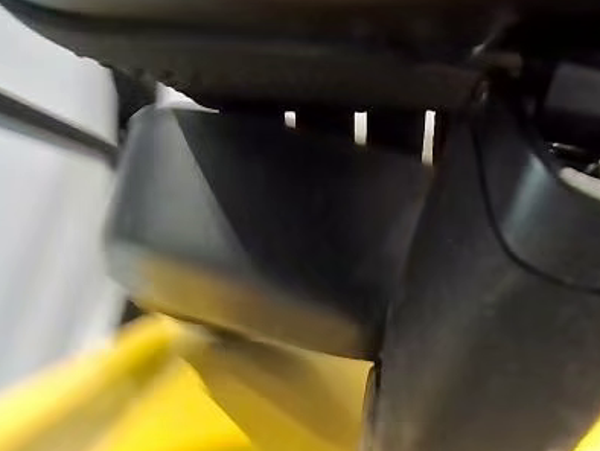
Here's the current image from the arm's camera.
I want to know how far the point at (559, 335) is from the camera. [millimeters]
Around 57 millimeters.
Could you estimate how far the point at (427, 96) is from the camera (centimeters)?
It's 6.7 centimeters away.
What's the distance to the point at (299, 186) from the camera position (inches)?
About 3.4 inches from the camera.
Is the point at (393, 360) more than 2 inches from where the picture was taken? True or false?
true
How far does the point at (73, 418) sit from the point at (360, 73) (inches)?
It comes to 6.3 inches.
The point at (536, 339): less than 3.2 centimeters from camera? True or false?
false
